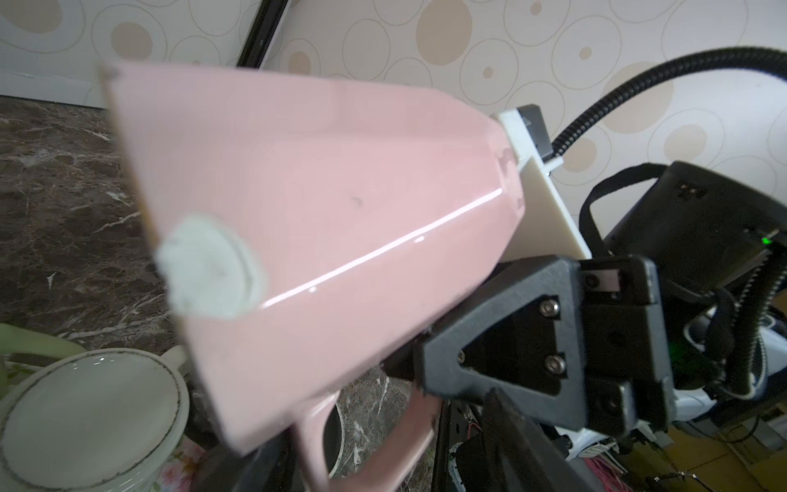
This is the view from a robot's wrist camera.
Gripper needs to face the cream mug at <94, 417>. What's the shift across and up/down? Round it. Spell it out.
Left: sixteen centimetres / down: six centimetres.
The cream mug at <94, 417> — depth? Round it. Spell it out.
Fifteen centimetres.
